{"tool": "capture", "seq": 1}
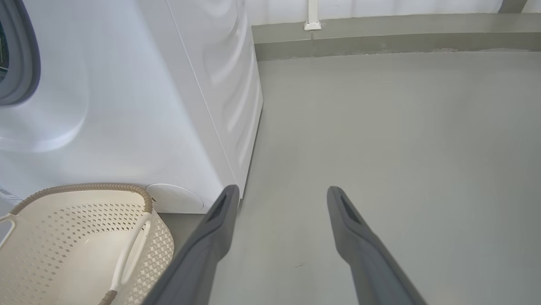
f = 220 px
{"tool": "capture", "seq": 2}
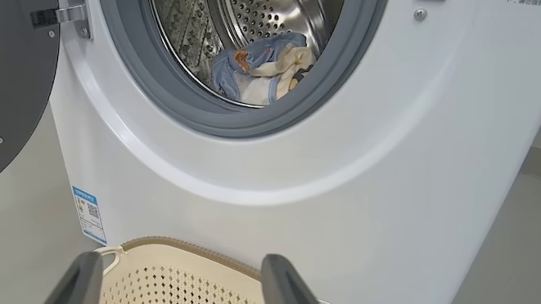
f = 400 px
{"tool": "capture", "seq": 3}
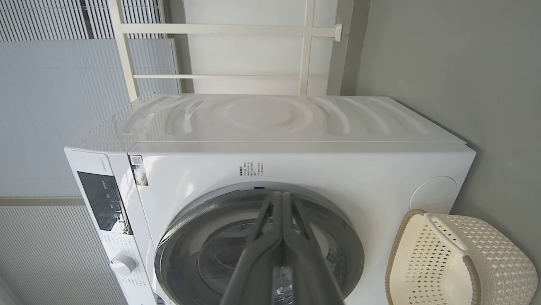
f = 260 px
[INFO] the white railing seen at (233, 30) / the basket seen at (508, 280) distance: 118cm
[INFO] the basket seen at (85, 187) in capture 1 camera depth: 40cm
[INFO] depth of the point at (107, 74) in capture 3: 126cm
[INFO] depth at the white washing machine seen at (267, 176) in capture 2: 46cm
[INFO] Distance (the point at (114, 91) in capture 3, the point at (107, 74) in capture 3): 8cm
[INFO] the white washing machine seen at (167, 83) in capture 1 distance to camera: 24cm
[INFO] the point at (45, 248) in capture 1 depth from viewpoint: 41cm
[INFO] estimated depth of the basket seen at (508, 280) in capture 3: 37cm
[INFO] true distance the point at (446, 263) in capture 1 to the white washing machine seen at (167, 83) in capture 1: 48cm
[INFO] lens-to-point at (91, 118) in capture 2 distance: 53cm
